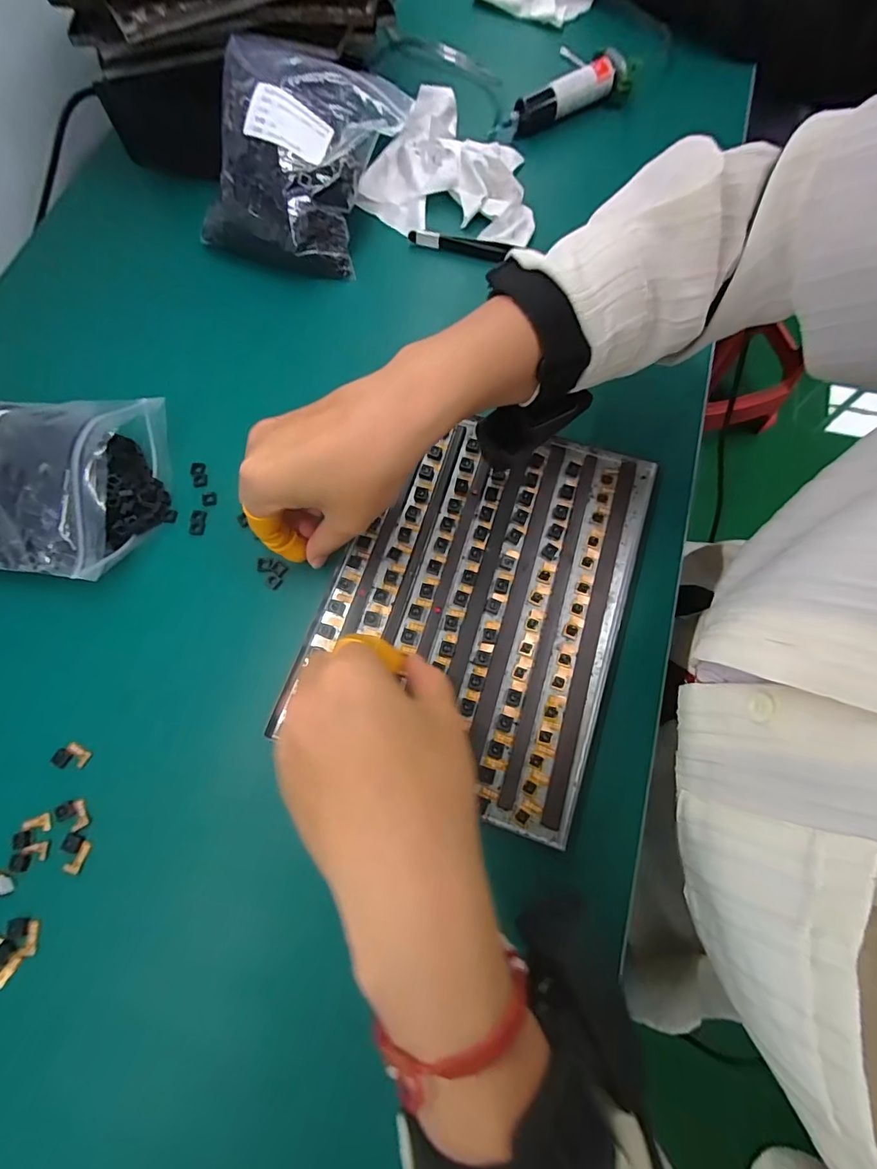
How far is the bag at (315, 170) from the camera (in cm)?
37.9
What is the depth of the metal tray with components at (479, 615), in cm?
30.4
